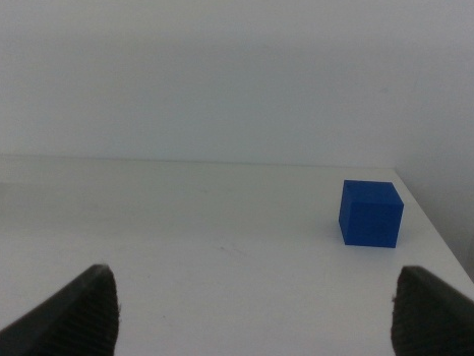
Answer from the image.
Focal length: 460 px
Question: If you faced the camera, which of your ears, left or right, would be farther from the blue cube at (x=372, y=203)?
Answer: right

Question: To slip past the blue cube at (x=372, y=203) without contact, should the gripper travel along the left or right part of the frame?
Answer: left

